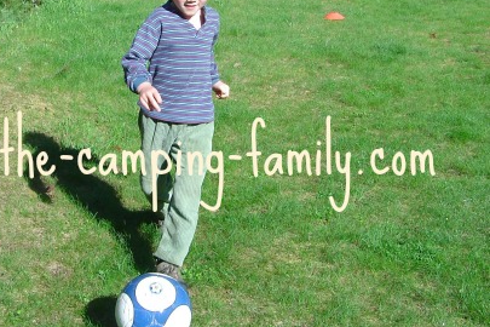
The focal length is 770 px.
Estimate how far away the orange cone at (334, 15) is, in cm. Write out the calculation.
Opposite edges: (324, 16), (344, 16)
Physical size ≈ 28.4 cm
Apparent size = 344 − 324 = 20 px
Distance from the camera = focal length × physical size ÷ apparent size = 770 × 28.4 ÷ 20 = 1093.4 cm
